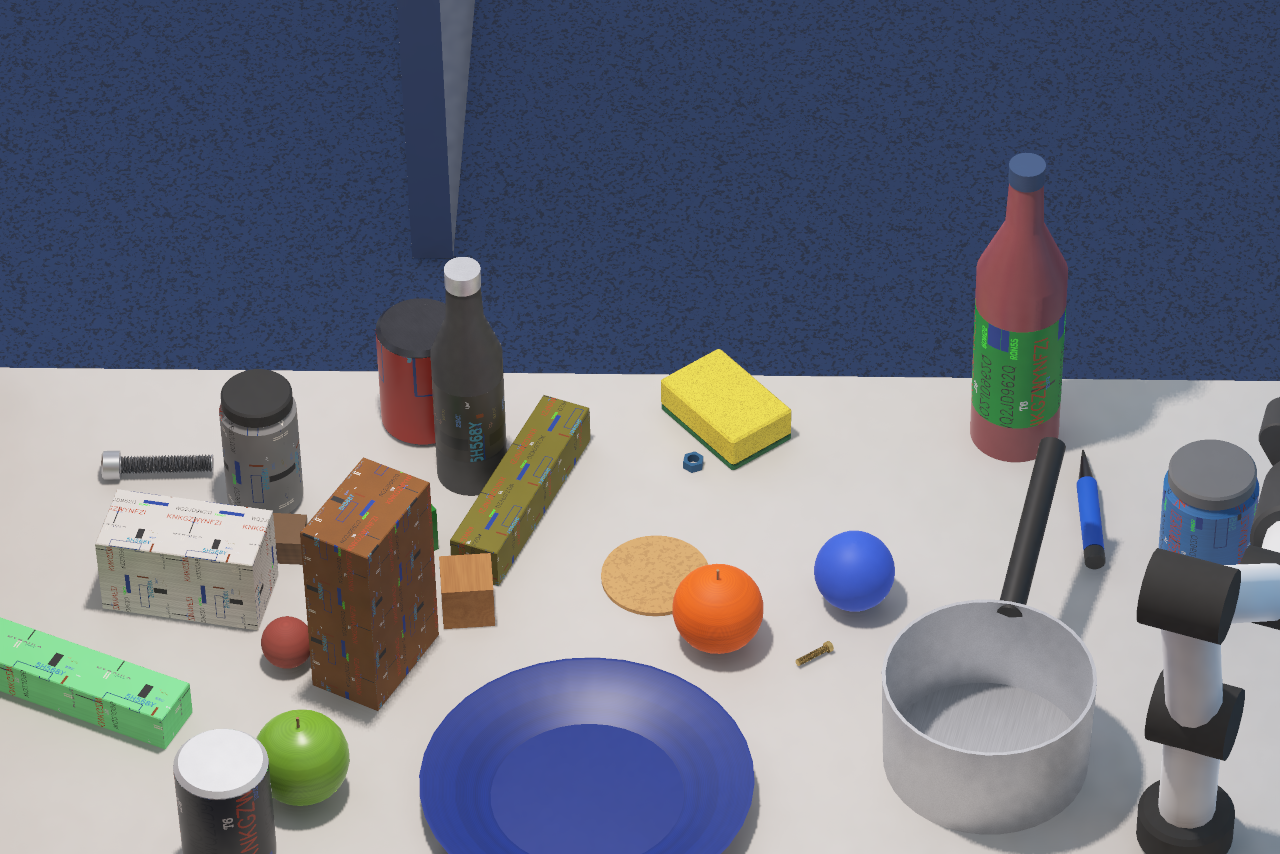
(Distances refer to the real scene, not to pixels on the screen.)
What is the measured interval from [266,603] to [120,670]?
155 mm

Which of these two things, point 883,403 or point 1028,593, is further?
point 883,403

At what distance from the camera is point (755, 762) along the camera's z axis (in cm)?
415.9

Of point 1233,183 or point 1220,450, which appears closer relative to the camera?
point 1220,450

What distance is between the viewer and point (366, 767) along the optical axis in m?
4.161

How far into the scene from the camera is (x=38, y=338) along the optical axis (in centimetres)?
579.0

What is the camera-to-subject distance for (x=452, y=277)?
4240mm

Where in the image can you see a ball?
[854,571]

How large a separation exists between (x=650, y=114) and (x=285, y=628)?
76.27 inches

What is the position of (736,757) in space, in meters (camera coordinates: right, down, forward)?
(0.077, 0.264, 4.137)

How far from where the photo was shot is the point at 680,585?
422.8 centimetres

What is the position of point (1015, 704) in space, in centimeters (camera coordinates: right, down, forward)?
(30.4, 22.5, 419.6)

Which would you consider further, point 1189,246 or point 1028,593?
point 1189,246

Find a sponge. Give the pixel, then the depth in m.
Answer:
(726, 409), 4.407 m

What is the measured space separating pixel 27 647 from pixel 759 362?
1.675 metres

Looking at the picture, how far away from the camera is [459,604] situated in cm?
425.3

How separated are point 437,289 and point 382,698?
1.679 metres

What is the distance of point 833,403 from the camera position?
4.461 meters

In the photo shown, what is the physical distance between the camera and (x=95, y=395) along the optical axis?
4.481 metres
